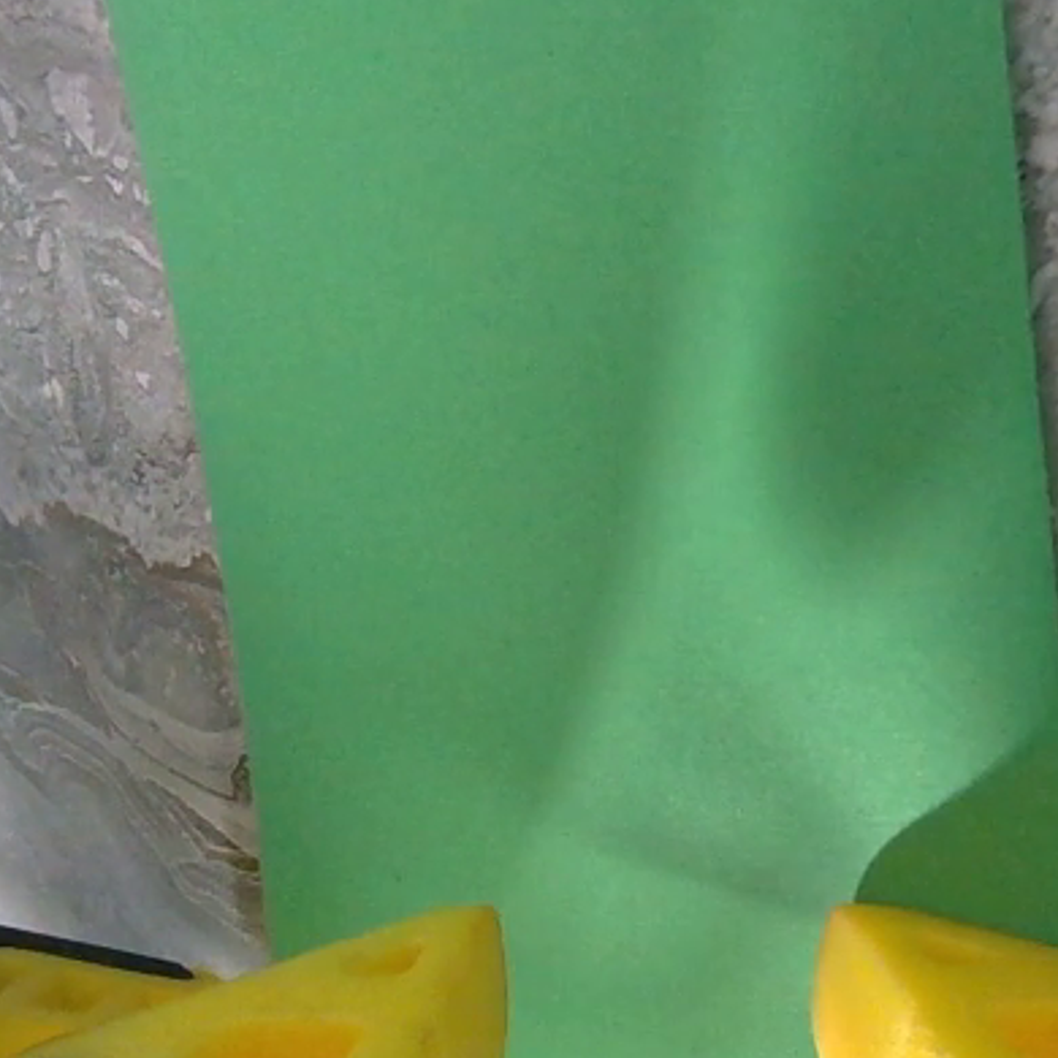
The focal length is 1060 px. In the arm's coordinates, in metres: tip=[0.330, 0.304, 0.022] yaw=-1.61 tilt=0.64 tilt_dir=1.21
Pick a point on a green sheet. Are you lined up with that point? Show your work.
Green sheet: at (592, 234)
Where the gripper would land if it went straight down: (724, 913)
Error right in the picture ≈ -0.011 m
Error up in the picture ≈ 0.062 m
Picture right, in the arm's axes = (cos(yaw), sin(yaw)) = (cos(-1.61), sin(-1.61)) = (-0.039, -0.999)
Picture up, in the arm's axes = (-sin(yaw), cos(yaw)) = (0.999, -0.039)
Move = error right × picture right + error up × picture up = -0.011 × (-0.039, -0.999) + 0.062 × (0.999, -0.039) = (0.062, 0.009) m
Target = tip + move = (0.330, 0.304) + (0.062, 0.009) = (0.392, 0.313) m
Distance to move = √(0.062² + 0.009²) = 0.063 m
Lined up (within 0.02 m)? 0.063 ≥ 0.02, so no
